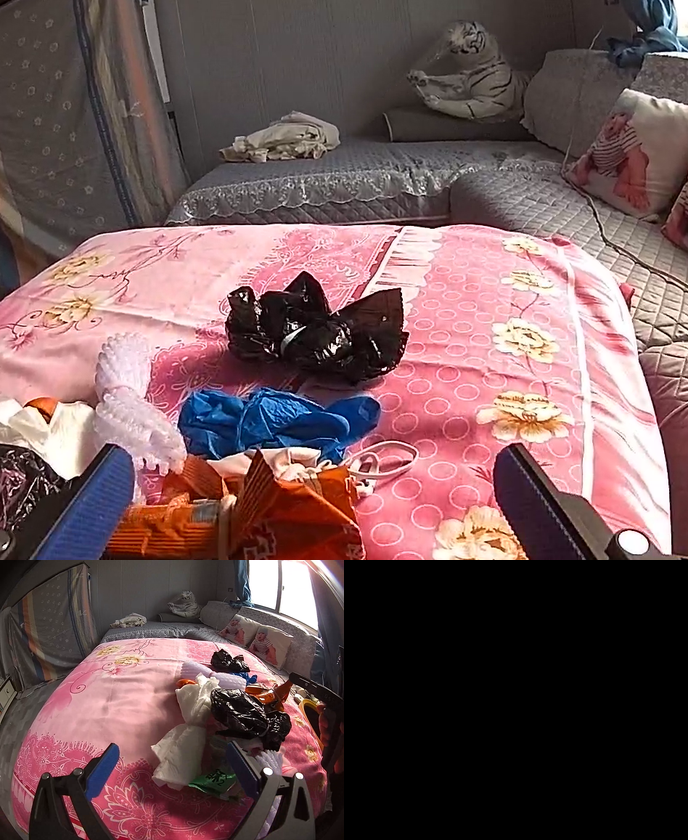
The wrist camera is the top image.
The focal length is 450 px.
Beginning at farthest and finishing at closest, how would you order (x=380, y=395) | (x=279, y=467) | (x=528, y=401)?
(x=380, y=395), (x=528, y=401), (x=279, y=467)

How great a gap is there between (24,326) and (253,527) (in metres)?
0.441

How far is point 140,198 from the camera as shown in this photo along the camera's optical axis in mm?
1889

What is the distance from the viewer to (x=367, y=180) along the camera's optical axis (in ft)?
4.732

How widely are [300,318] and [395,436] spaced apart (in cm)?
11.1

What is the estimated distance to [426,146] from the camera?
1882 millimetres

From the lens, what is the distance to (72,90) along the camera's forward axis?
1.653m

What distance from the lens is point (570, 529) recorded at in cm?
6.9

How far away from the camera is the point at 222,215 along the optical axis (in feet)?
4.808

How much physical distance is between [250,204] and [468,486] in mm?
1363

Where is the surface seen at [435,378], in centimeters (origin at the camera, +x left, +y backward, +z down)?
(-5.8, -27.0, 6.0)

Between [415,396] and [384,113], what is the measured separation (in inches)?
81.24

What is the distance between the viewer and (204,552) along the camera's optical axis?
13.4 centimetres

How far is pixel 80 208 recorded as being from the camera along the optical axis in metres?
1.888

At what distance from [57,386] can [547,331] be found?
1.291 ft

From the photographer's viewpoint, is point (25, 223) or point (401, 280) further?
point (25, 223)

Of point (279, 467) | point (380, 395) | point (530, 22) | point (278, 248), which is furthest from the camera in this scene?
point (530, 22)

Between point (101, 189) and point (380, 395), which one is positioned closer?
point (380, 395)

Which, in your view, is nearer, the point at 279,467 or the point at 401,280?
the point at 279,467

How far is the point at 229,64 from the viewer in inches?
83.03

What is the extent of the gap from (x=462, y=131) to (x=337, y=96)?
2.173 ft

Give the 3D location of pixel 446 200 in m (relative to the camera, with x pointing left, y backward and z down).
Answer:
(-0.333, -1.408, -0.261)

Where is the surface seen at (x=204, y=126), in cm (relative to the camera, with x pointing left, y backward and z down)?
(73.3, -223.0, -83.8)
